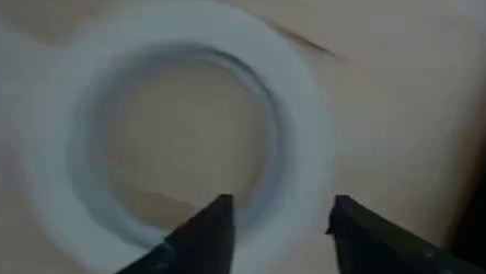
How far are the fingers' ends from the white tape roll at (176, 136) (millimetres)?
64
